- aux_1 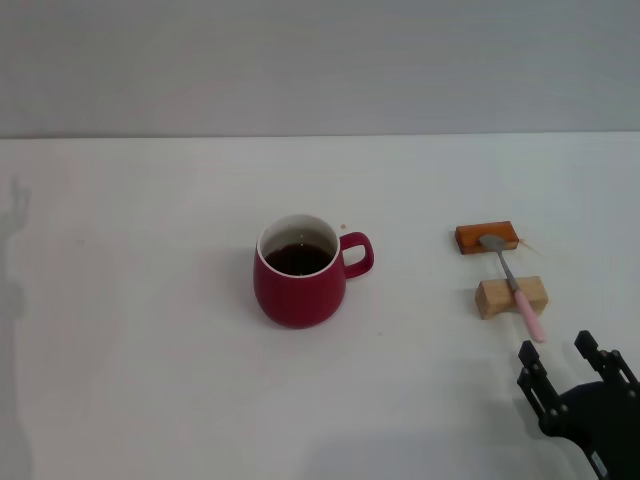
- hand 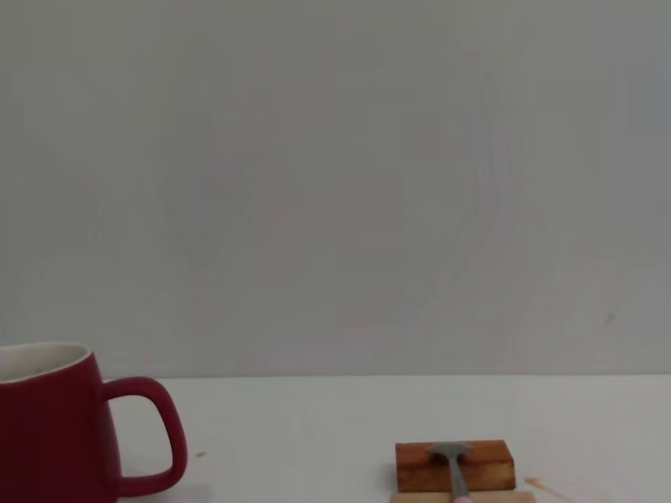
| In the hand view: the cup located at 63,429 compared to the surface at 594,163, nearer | The cup located at 63,429 |
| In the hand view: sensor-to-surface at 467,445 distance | 35.5 cm |
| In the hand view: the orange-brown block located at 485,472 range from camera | 33.5 cm |
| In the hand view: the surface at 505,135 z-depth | 48.5 cm |
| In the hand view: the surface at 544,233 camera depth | 49.7 cm |
